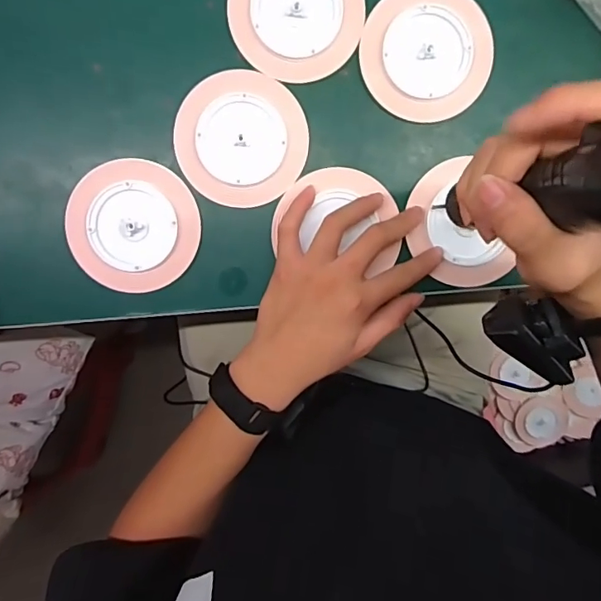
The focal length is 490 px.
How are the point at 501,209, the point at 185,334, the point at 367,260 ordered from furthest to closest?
the point at 185,334, the point at 367,260, the point at 501,209

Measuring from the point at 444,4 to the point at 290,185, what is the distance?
0.588ft

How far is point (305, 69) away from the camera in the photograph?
374mm

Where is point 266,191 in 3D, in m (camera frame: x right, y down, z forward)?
(-0.026, -0.086, 0.388)

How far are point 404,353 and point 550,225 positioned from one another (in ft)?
1.280

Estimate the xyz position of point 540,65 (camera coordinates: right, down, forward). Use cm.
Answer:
(19.0, -18.6, 38.2)

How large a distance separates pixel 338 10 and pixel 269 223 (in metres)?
0.169

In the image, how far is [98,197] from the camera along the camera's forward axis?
38.2cm

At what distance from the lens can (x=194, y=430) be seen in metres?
0.417

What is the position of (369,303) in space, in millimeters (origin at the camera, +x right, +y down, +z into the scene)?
(50, 2, 358)

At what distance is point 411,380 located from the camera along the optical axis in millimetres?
581

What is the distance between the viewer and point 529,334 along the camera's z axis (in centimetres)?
30.7

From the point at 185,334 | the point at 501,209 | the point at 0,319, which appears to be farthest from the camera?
the point at 185,334

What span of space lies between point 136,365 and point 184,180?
0.884 metres

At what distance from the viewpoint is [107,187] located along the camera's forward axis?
0.381 metres

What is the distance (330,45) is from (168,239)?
0.642 ft

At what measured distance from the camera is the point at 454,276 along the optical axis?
0.395m

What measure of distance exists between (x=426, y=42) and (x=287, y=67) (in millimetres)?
108

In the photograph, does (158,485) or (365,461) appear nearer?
(365,461)

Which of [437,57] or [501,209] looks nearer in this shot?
[501,209]

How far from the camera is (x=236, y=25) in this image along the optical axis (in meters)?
0.368

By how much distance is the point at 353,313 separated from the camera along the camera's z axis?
1.160ft

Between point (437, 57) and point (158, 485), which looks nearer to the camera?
point (437, 57)
